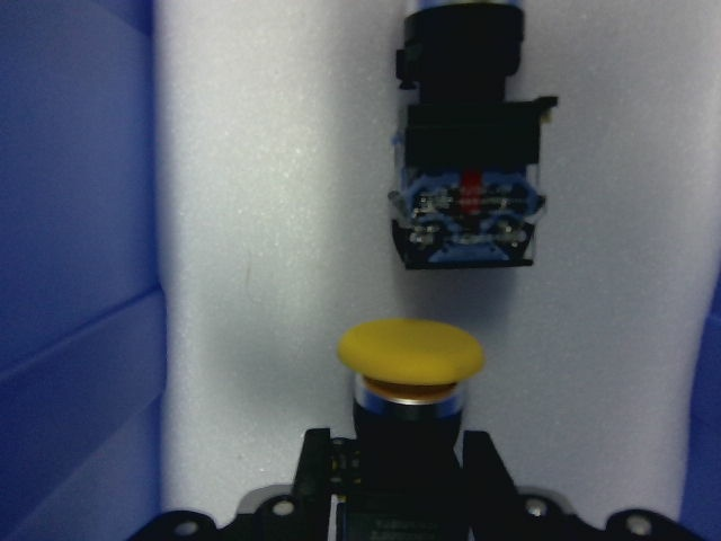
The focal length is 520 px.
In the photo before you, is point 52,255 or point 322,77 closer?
point 52,255

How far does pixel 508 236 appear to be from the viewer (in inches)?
5.08

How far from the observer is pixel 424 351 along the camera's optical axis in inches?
5.25

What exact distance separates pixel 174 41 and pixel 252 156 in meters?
0.037

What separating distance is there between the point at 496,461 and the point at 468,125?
0.260ft

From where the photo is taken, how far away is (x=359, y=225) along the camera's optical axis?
0.512 feet

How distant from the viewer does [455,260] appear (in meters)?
0.129

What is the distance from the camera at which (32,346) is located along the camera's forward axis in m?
0.102

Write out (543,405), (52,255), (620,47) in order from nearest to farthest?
1. (52,255)
2. (620,47)
3. (543,405)

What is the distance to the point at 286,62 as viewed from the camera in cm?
14.7

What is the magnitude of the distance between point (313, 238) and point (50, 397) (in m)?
0.079

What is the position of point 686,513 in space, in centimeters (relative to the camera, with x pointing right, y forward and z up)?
(10.7, 17.2, -8.0)

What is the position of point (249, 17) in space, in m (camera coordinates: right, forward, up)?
(-0.032, 0.144, 0.071)

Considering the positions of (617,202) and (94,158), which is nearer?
(94,158)

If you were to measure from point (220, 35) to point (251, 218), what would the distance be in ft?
0.168

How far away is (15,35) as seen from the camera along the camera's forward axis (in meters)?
0.092

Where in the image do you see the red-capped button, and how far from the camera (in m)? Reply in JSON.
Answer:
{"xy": [469, 192], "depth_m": 0.126}

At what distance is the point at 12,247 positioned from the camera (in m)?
0.096

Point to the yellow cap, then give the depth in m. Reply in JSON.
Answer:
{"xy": [410, 351], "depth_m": 0.134}
